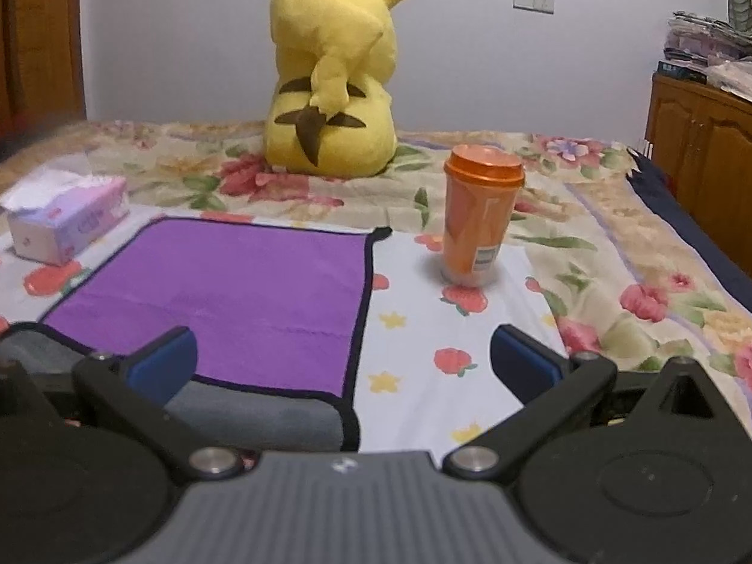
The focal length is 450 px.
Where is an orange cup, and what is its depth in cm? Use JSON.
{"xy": [486, 179], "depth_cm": 39.5}
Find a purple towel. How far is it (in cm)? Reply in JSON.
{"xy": [272, 303], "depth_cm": 40.4}
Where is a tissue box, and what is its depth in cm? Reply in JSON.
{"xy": [55, 233], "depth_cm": 41.8}
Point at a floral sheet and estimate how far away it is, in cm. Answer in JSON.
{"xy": [626, 290], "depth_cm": 47.6}
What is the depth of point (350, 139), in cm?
73.9
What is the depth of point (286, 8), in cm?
67.0
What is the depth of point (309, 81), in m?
0.73
